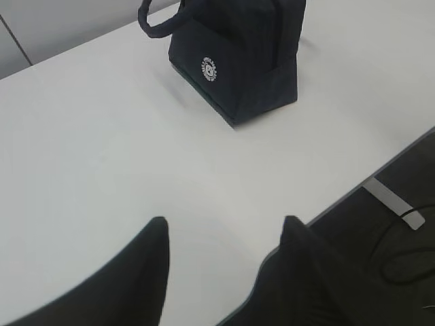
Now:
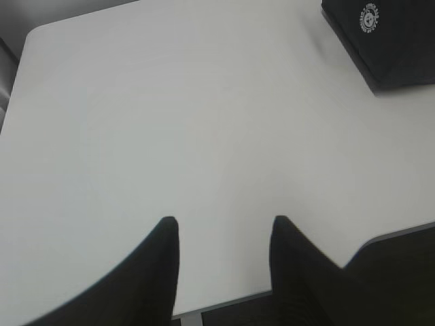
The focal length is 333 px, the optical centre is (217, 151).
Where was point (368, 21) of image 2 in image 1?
[209, 71]
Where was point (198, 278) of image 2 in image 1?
out of view
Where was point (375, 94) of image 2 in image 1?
[233, 127]
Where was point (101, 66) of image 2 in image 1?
out of view
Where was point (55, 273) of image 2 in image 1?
out of view
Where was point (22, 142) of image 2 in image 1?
out of view
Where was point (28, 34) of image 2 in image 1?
out of view
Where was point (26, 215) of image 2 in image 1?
out of view
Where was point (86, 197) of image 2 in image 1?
out of view
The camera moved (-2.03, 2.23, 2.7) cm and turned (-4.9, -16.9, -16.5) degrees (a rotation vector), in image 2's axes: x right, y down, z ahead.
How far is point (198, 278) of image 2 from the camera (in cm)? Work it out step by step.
Same point in image 1: out of view, so can't triangulate
Depth ~ 29.1 cm
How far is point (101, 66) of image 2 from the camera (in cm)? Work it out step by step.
Same point in image 1: out of view, so can't triangulate
Depth ~ 48.0 cm
